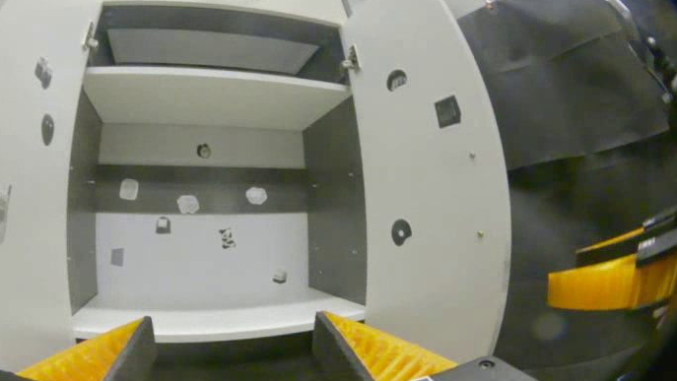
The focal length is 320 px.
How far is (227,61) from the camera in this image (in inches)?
25.02

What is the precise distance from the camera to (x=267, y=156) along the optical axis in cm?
71.8

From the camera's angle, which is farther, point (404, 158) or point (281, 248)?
point (281, 248)

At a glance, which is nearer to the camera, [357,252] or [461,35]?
[461,35]

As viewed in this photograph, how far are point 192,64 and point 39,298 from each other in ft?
2.110

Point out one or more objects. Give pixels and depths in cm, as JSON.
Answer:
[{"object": "white cabinet", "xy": [207, 105], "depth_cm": 54.4}]

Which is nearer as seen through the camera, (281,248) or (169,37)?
(169,37)

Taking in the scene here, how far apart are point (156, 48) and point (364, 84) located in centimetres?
43.6

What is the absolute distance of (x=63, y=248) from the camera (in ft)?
0.880

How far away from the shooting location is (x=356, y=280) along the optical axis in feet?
1.807

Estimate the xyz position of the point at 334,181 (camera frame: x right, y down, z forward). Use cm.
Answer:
(-0.7, -2.0, 63.1)

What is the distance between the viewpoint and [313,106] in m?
0.614

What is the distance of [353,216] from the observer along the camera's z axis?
570 millimetres

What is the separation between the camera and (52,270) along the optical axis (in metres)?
0.230

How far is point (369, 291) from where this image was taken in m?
0.497

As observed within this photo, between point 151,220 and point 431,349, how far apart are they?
0.579 m

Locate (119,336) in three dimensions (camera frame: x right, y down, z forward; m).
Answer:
(-0.091, 0.078, 0.102)

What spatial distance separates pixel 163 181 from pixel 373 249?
1.475ft
